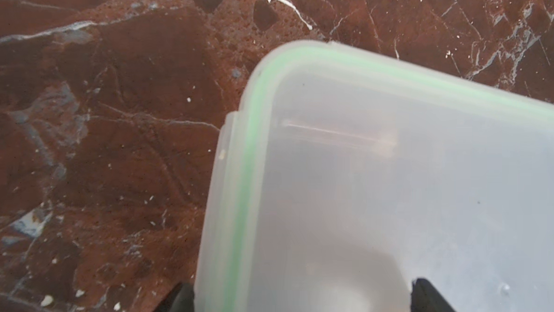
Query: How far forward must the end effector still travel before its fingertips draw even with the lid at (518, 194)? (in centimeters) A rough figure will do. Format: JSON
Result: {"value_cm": 4}
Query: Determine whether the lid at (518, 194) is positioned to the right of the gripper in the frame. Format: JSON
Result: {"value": true}
